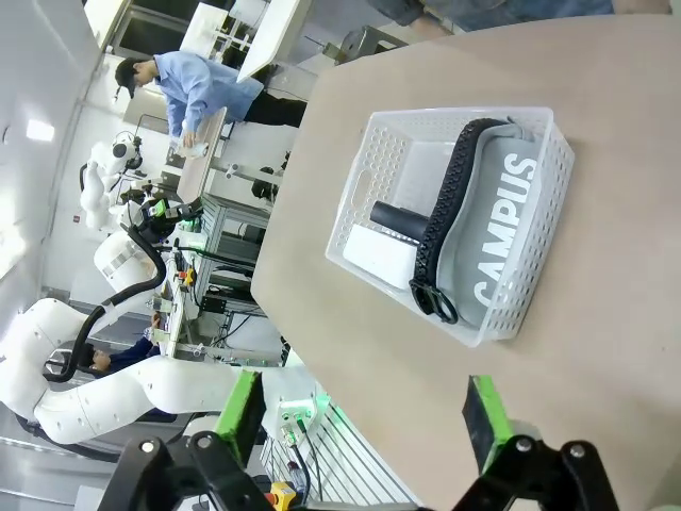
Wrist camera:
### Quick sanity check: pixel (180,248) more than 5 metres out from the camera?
Nope

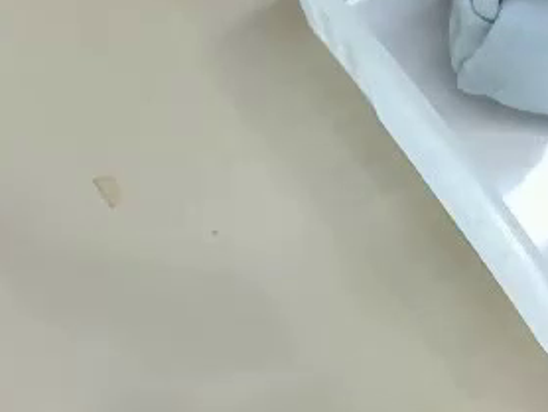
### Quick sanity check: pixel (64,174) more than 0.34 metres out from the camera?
Nope

